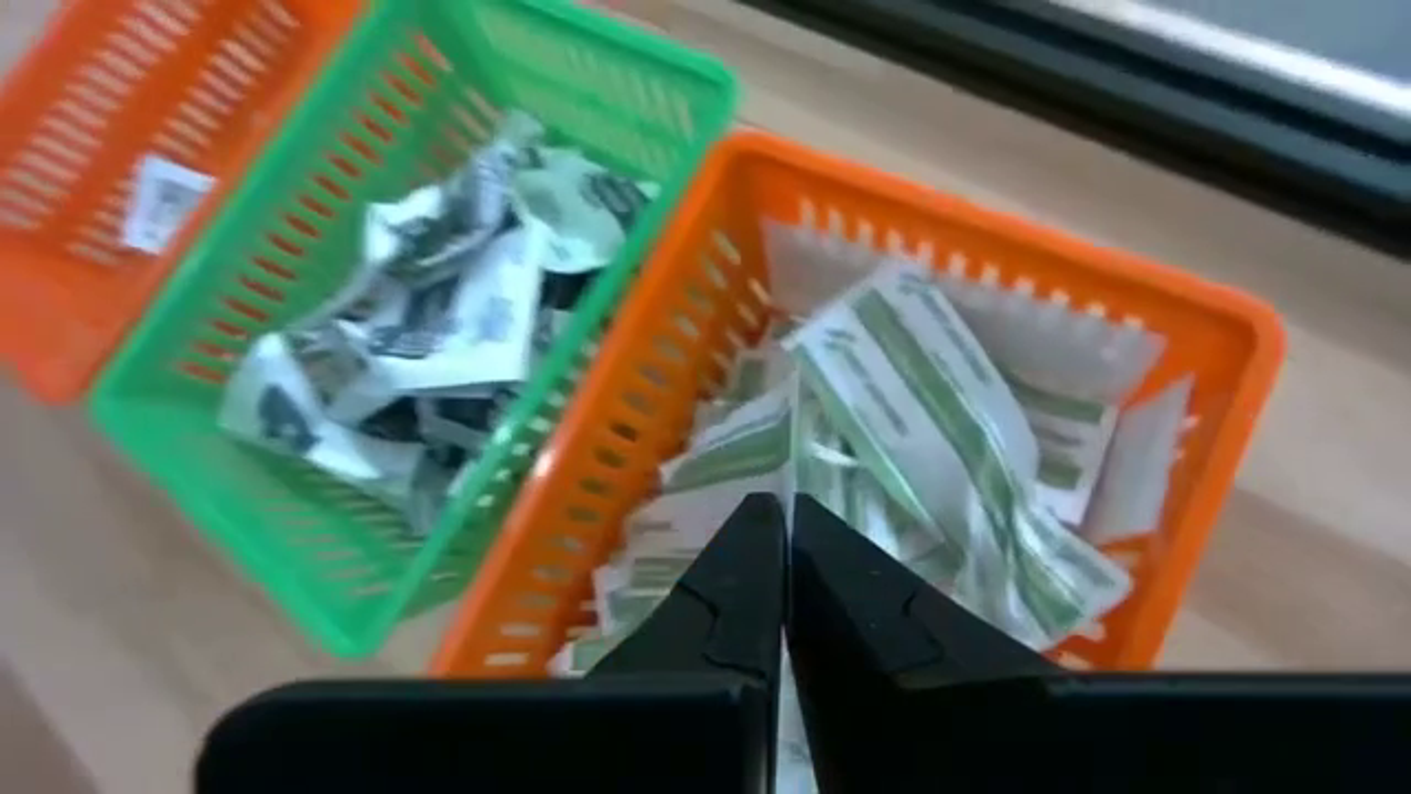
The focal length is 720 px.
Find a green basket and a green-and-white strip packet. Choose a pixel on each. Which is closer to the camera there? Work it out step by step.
Green basket: at (629, 98), depth ≈ 18.6 cm
Green-and-white strip packet: at (905, 378), depth ≈ 15.0 cm
Compare the depths: 15.0 < 18.6
Closer: green-and-white strip packet
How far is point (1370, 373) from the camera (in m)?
0.161
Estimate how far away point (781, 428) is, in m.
0.152
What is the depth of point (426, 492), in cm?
19.3
